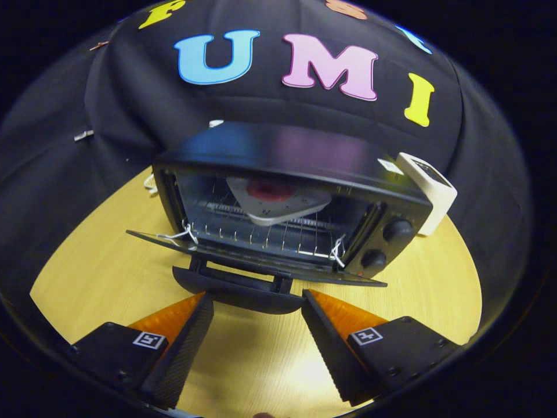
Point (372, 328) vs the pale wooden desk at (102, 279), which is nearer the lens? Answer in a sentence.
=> Point (372, 328) is nearer the lens.
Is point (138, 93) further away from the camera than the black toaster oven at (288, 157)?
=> yes
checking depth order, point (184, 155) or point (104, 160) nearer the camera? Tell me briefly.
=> Point (184, 155).
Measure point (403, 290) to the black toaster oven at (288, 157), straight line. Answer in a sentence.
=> I'd say 31.9 centimetres.
